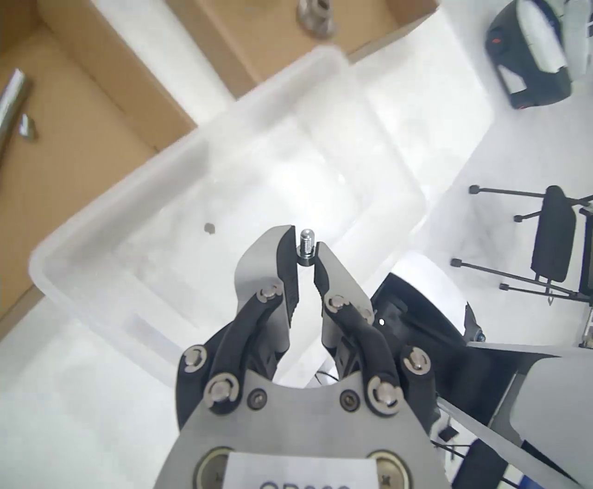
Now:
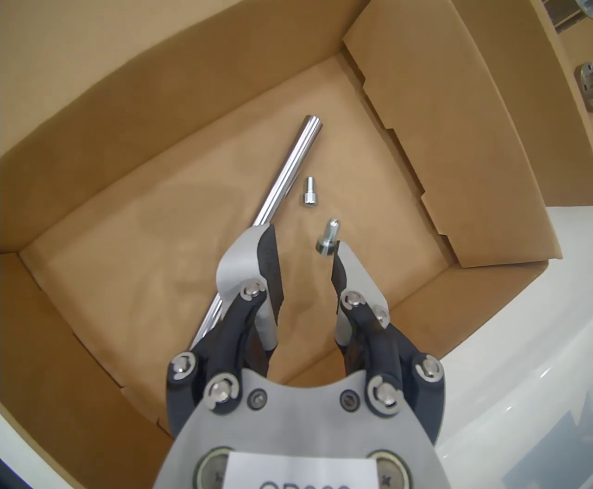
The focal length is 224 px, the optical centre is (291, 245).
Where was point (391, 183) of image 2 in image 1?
[105, 114]
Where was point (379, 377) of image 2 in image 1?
on the gripper
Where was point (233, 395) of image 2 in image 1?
on the gripper
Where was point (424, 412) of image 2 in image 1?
on the gripper
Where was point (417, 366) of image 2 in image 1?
on the gripper
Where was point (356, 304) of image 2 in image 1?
on the gripper
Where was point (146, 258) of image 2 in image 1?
out of view
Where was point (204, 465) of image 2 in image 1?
on the gripper
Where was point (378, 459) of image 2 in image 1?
on the gripper
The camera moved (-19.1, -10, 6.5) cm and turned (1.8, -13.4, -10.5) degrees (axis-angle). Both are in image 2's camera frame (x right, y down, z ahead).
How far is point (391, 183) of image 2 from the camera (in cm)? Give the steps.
Same point in image 1: (105, 114)
Lens distortion: too large to triangulate
Depth by eye: about 18.4 cm
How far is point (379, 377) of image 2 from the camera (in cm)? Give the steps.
Same point in image 1: it moves with the camera, so can't triangulate
Depth by eye: about 6.2 cm
